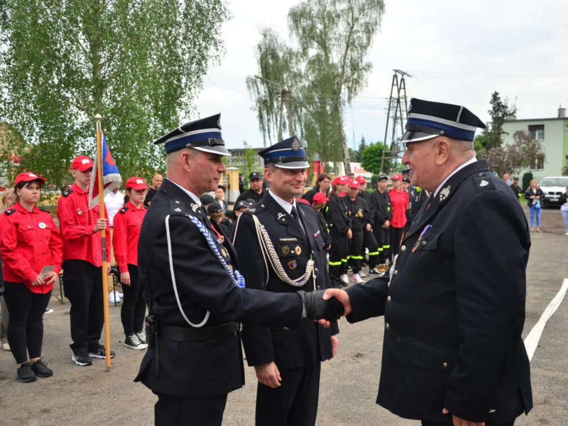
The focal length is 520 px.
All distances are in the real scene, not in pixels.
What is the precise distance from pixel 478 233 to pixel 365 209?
920 cm

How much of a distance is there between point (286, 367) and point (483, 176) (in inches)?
64.8

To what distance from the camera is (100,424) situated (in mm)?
4241

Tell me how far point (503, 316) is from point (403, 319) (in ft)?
1.42

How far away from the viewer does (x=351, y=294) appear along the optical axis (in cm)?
284

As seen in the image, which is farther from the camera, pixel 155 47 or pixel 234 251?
pixel 155 47

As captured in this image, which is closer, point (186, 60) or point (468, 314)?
point (468, 314)

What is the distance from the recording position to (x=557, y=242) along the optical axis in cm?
1571

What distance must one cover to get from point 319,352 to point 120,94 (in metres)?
16.0

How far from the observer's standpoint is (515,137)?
52036 mm

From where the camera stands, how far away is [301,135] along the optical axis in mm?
37729

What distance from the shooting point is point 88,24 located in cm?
1702

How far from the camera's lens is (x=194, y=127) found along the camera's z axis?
2.67 meters

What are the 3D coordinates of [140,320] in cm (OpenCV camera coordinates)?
(-181, 137, 658)

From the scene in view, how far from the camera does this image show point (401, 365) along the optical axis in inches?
89.1

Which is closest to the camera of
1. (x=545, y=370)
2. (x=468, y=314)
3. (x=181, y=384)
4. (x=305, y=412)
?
(x=468, y=314)

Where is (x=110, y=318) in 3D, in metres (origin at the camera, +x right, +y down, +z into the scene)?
(-2.58, 1.57, 7.78)

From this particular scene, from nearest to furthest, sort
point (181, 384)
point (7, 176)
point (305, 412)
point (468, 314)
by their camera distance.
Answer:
1. point (468, 314)
2. point (181, 384)
3. point (305, 412)
4. point (7, 176)

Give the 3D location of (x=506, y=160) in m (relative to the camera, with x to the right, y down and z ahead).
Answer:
(20.24, -4.77, 46.53)

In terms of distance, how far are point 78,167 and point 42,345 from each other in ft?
7.66

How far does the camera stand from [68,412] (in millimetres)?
4517

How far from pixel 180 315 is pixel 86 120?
1693cm

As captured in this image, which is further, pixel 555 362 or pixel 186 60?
pixel 186 60
